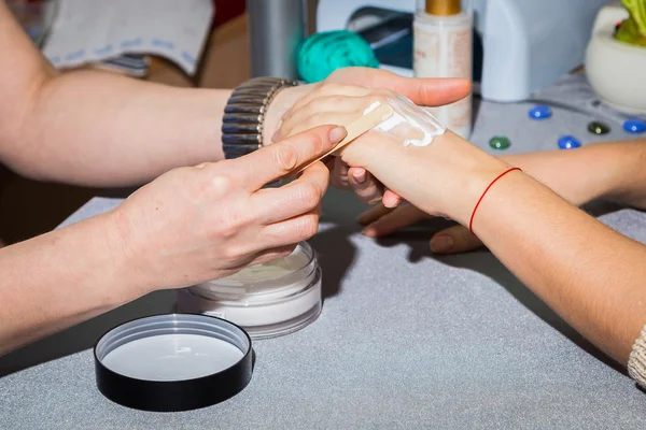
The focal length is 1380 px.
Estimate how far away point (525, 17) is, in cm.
113.4
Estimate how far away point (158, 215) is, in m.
0.78
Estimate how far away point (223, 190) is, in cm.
77.3
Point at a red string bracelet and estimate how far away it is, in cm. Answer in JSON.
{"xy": [485, 194], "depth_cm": 83.9}
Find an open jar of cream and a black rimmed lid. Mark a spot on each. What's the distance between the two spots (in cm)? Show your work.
Open jar of cream: pixel (263, 296), depth ≈ 82.8 cm
Black rimmed lid: pixel (173, 362), depth ≈ 79.1 cm
Difference across the image ≈ 6.1 cm
Depth difference = 82.8 - 79.1 = 3.7 cm
Total distance = sqrt(difference across the image^2 + depth difference^2) = sqrt(6.1^2 + 3.7^2) = 7.1 cm
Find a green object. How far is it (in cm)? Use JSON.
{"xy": [333, 54], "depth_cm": 113.3}
